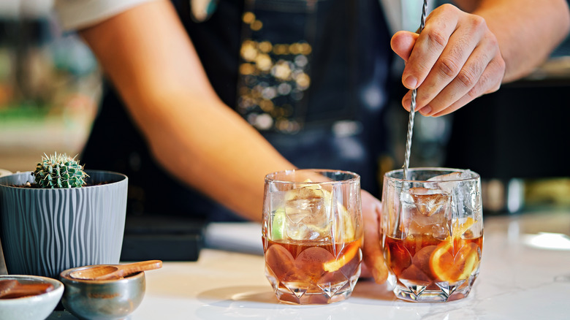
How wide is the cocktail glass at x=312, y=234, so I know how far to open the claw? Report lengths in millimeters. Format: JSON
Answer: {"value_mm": 76}
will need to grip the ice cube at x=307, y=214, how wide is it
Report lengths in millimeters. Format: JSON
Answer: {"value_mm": 40}
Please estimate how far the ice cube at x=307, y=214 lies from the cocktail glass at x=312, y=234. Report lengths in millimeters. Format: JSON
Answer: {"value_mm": 15}
